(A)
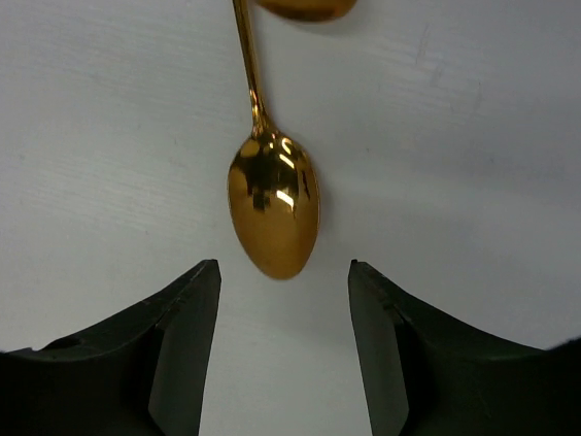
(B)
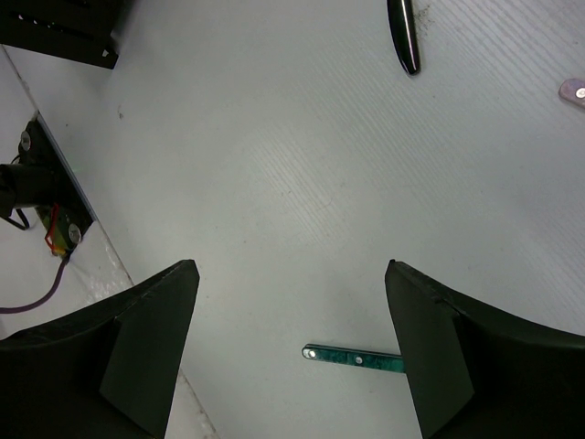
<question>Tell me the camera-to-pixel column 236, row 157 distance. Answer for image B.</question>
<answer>36.0 cm</answer>
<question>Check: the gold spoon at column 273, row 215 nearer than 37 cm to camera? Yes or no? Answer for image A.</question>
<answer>yes</answer>
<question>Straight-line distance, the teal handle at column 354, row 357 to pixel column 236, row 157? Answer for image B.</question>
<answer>21.7 cm</answer>
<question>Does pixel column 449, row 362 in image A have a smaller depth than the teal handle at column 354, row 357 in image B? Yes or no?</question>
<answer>yes</answer>
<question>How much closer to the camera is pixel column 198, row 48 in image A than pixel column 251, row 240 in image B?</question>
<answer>19.3 cm</answer>
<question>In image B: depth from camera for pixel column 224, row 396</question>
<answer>41.6 cm</answer>
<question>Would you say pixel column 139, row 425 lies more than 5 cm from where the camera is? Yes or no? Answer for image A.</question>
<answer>yes</answer>
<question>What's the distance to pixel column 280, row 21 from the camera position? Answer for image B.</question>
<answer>31.5 cm</answer>
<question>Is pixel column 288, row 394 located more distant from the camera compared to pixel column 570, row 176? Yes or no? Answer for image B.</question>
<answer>yes</answer>
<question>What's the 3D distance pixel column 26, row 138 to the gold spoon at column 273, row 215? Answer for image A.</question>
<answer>12.8 cm</answer>
